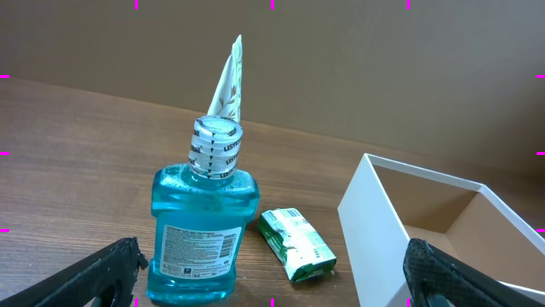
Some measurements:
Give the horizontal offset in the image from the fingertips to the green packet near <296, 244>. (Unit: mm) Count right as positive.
26

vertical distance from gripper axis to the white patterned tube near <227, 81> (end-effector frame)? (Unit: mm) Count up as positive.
20

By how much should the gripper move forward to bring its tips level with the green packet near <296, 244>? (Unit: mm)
155

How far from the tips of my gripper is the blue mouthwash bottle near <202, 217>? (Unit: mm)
105

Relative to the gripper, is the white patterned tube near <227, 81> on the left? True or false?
true

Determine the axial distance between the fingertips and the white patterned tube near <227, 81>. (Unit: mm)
188

